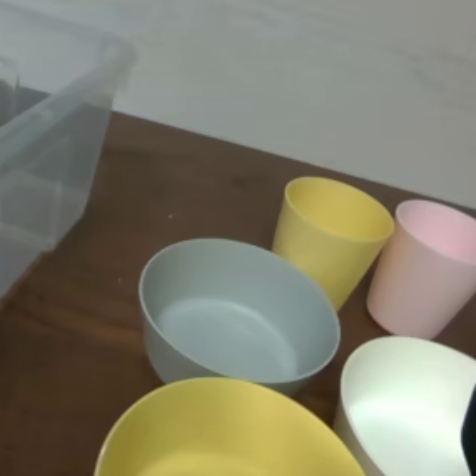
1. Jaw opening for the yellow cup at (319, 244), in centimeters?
6.7 centimetres
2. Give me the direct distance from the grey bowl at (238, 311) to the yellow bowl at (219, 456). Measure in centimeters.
11.6 centimetres
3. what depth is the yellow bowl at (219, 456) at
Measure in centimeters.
27.0 centimetres
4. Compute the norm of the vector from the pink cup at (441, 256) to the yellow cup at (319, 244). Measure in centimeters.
7.8 centimetres
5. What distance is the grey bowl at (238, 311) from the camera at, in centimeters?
36.9 centimetres
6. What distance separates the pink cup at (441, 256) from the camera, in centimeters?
34.1 centimetres
